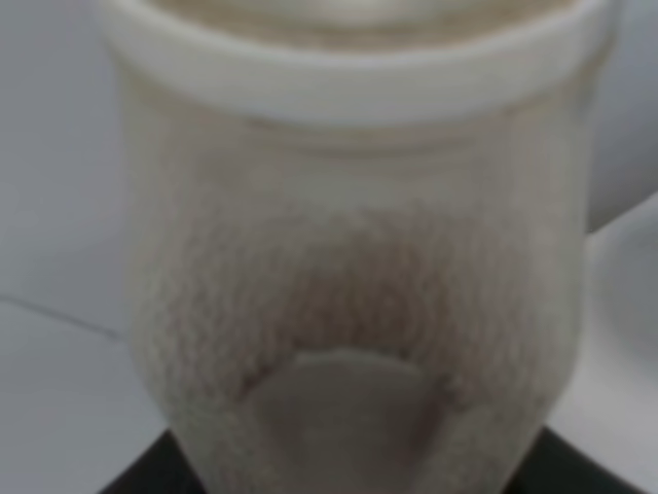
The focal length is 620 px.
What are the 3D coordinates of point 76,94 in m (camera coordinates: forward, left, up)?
(0.194, 0.077, 0.046)

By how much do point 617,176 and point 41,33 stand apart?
0.185m

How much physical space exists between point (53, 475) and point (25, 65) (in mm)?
252

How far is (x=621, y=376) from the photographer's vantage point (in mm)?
179

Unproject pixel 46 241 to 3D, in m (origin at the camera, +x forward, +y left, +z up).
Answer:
(0.238, 0.106, 0.001)

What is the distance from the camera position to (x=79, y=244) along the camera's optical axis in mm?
241

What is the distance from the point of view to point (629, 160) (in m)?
0.209

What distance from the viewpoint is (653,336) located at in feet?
0.587

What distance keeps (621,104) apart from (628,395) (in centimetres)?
9.9

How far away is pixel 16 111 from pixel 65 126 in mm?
14

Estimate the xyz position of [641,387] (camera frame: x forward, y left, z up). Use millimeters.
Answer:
(175, -87, -40)

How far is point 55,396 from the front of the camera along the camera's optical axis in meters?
0.336

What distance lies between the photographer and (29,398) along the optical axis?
1.110 ft

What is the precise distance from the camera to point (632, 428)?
6.79 inches

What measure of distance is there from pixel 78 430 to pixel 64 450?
0.018 m

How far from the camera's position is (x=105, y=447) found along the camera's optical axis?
33.5 centimetres

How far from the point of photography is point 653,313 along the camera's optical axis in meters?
0.182
